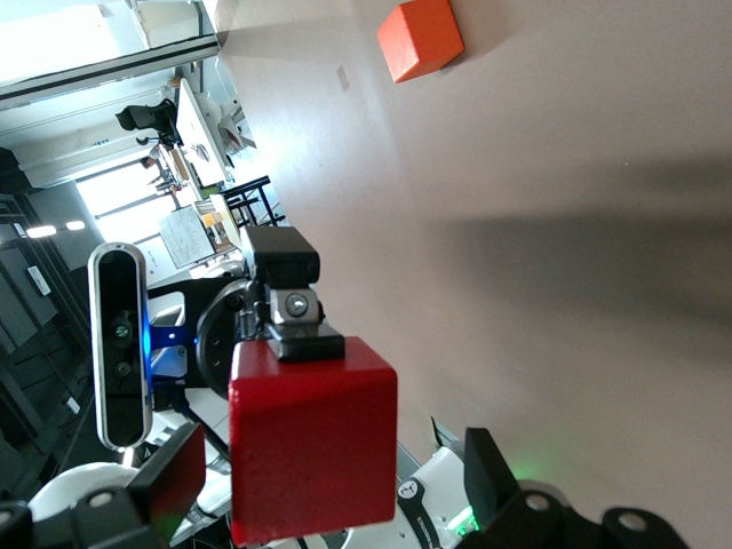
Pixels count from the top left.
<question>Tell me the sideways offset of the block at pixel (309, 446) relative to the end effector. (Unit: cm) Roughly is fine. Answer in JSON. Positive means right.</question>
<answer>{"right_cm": -1}</answer>
